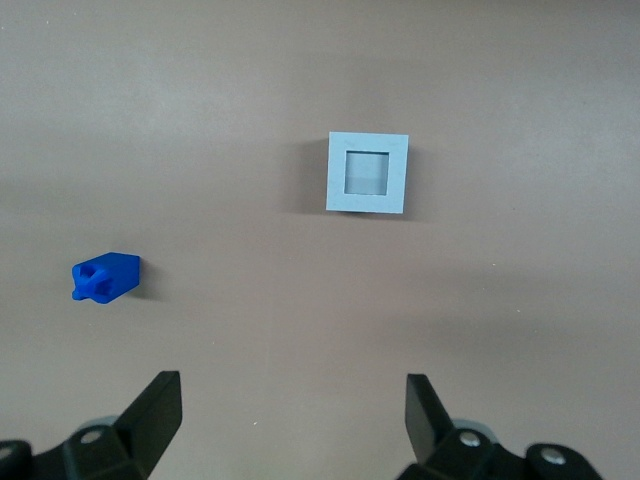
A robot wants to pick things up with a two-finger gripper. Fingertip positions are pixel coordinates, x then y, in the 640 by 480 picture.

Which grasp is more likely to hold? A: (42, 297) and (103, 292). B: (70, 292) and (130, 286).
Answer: B

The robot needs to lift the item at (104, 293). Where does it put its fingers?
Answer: [[74, 257], [123, 304]]

